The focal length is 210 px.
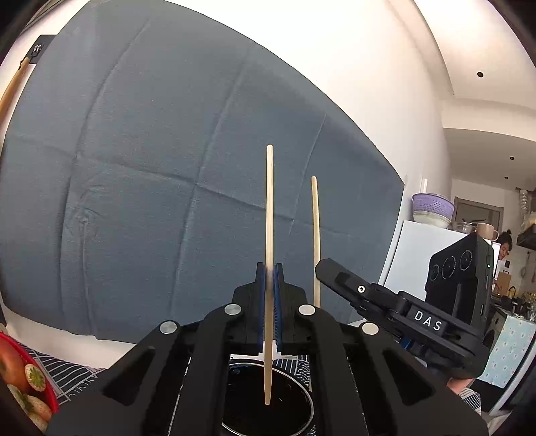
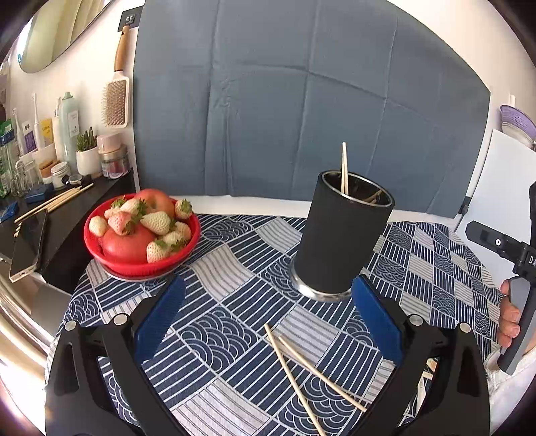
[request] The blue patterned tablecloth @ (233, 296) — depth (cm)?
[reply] 27.2
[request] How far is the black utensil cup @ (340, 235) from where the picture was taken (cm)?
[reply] 23.0
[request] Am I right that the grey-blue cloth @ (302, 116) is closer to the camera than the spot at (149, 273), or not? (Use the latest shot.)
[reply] Nope
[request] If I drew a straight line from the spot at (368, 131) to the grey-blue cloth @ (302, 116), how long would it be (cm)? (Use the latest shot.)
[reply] 17.4
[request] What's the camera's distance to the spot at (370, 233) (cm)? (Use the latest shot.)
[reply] 22.5
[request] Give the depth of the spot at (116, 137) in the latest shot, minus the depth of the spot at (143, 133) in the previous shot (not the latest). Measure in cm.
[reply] 10.7
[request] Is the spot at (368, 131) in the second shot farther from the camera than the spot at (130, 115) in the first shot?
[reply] Yep
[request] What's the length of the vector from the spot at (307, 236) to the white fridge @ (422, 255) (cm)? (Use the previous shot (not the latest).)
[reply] 64.9
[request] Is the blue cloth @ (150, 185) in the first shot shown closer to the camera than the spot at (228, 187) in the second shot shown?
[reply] Yep
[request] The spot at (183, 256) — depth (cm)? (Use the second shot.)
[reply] 23.8
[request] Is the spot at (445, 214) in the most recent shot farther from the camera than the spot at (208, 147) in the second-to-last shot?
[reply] Yep
